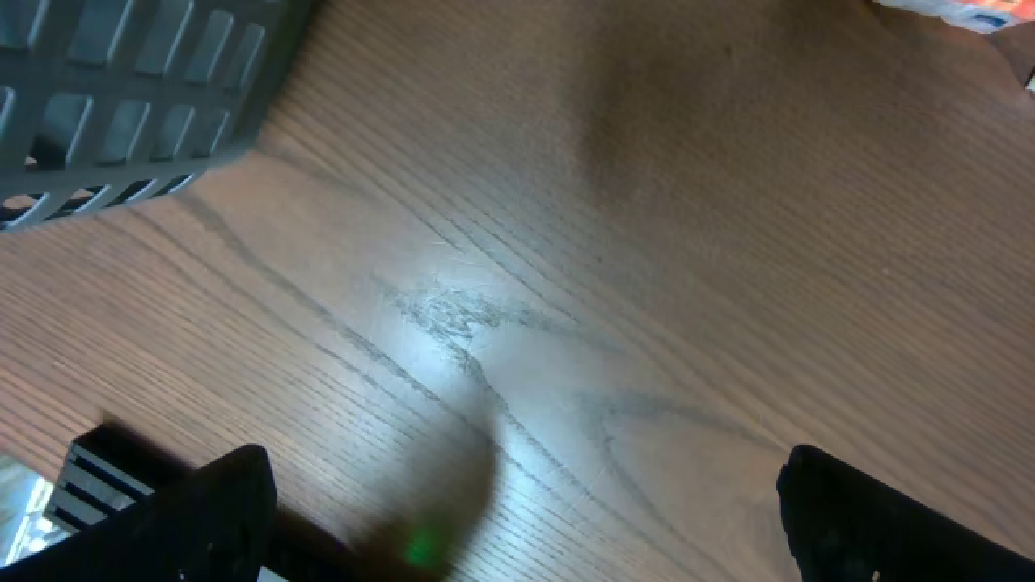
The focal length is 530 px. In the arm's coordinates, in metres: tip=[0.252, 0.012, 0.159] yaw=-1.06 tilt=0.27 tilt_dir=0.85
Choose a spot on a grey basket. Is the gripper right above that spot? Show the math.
Grey basket: at (141, 78)
Spot straight below the gripper: (551, 293)
Gap right in the image: about -0.122 m
Gap up in the image: about 0.082 m
Image right, in the arm's axes = (cos(yaw), sin(yaw)) = (cos(-1.06), sin(-1.06)) = (0.489, -0.872)
Image up, in the arm's axes = (-sin(yaw), cos(yaw)) = (0.872, 0.489)
Move = gap right * image right + gap up * image up = -0.122 * (0.489, -0.872) + 0.082 * (0.872, 0.489) = (0.012, 0.146) m
New position = tip + move = (0.252, 0.012) + (0.012, 0.146) = (0.264, 0.158) m
Length of the move = sqrt(0.012^2 + 0.146^2) = 0.146 m
Lined up (within 0.02 m)? 0.146 >= 0.02, so no
